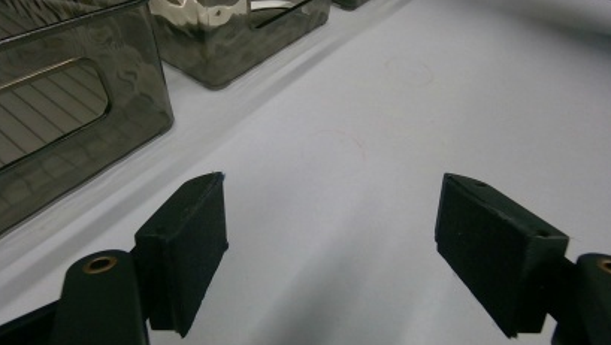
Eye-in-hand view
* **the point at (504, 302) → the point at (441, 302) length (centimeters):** 8.8
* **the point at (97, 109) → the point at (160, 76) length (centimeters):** 5.9
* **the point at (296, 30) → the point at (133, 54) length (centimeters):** 14.8
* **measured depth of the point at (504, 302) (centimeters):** 7.1
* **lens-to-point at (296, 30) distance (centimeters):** 26.4
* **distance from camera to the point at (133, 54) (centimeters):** 14.9
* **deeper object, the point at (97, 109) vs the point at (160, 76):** point at (97, 109)
